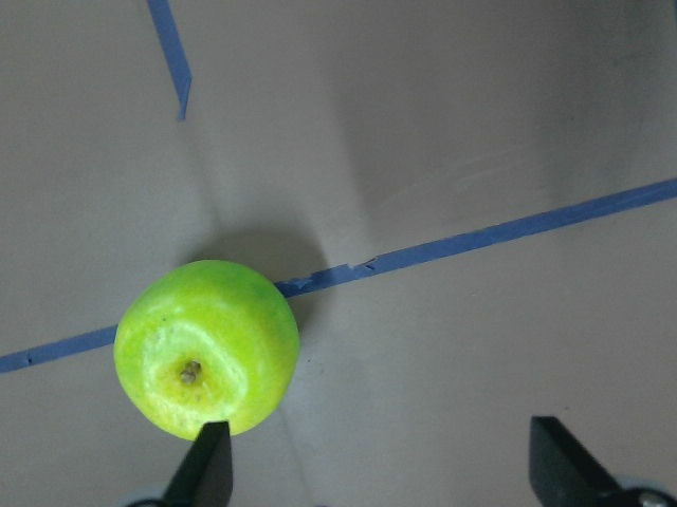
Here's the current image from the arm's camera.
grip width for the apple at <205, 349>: 0.08 meters
